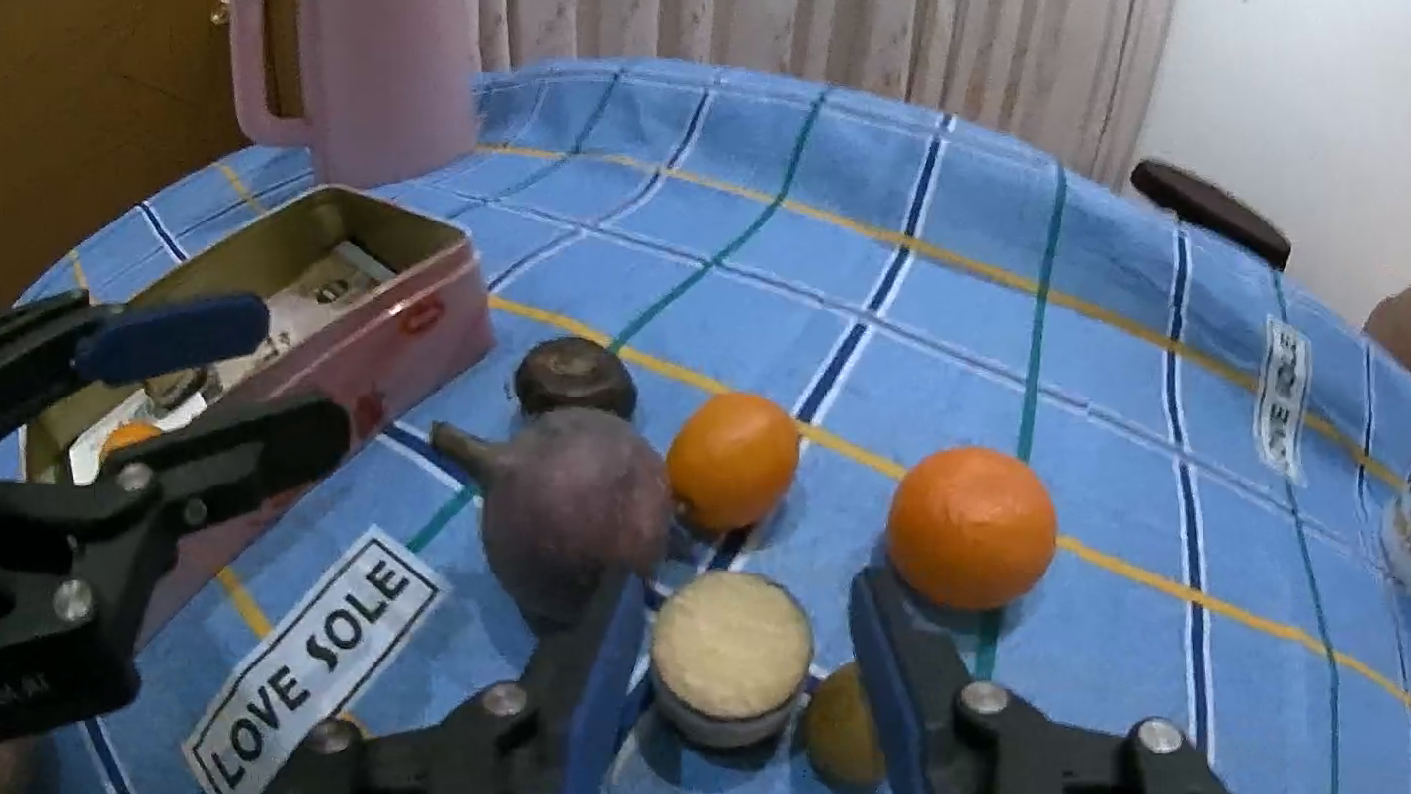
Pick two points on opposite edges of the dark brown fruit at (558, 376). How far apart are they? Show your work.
Physical size ≈ 3.8 cm
Edges: (515, 375), (632, 379)
Apparent size = √((632 − 515)² + (379 − 375)²) = 117 px
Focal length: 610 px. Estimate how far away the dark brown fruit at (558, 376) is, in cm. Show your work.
Distance = focal length × physical size / apparent size = 610 × 3.8 / 117 = 19.8 cm
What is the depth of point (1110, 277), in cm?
26.7
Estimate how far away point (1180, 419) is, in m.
0.228
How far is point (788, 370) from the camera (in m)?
0.224
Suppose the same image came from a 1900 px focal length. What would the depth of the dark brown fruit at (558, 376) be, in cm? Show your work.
Distance = focal length × physical size / apparent size = 1900 × 3.8 / 117 = 61.7 cm
